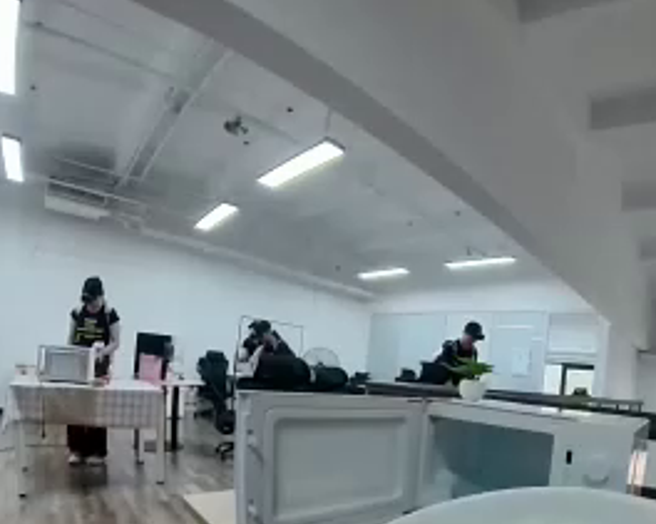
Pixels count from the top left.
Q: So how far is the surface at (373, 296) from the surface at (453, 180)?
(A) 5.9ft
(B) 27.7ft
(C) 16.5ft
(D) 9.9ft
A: (C)
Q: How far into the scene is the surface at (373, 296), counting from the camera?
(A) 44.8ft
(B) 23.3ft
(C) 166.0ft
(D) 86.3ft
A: (B)
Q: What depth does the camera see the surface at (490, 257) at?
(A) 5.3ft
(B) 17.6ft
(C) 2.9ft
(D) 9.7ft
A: (B)
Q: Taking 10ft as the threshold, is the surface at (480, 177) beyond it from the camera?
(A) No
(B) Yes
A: (A)
